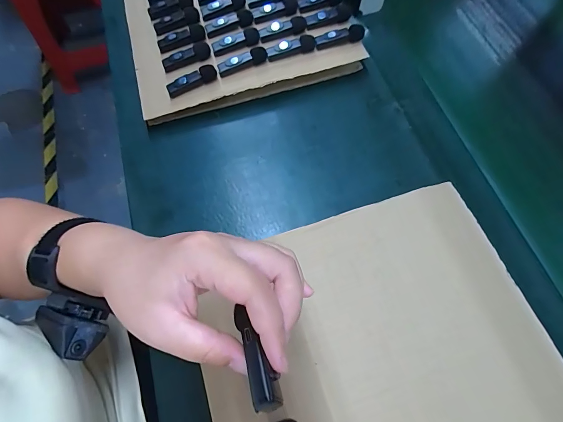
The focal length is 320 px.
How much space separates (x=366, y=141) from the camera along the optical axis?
1.332ft

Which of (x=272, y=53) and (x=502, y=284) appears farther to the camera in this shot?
(x=272, y=53)

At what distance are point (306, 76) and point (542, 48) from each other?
51.7 cm

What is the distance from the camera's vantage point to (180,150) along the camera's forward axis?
41.6 centimetres

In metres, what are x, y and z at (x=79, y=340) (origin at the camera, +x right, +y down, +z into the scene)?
(-0.150, 0.096, 0.242)

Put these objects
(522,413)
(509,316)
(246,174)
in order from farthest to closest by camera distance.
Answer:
(246,174)
(509,316)
(522,413)

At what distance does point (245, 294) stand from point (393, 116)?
33.8 cm

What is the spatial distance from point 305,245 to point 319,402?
137 millimetres

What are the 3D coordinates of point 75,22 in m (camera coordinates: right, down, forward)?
(-0.999, -0.914, 1.573)

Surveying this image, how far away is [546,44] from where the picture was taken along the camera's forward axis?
610mm

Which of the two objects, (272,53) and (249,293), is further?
(272,53)

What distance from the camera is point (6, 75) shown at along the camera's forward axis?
1.446 metres

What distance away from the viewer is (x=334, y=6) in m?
0.445

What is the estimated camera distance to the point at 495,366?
277 millimetres

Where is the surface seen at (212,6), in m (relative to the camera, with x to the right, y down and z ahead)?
(-0.096, -0.285, 0.453)

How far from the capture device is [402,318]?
302mm

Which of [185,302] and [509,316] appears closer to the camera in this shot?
[185,302]

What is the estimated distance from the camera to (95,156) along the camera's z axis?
1.244m

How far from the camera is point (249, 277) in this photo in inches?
6.73

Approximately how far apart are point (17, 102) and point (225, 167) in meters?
1.489

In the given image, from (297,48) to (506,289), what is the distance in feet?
1.179

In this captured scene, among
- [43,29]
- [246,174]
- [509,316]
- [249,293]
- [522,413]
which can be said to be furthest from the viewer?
[43,29]

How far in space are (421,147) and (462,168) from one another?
5.2cm
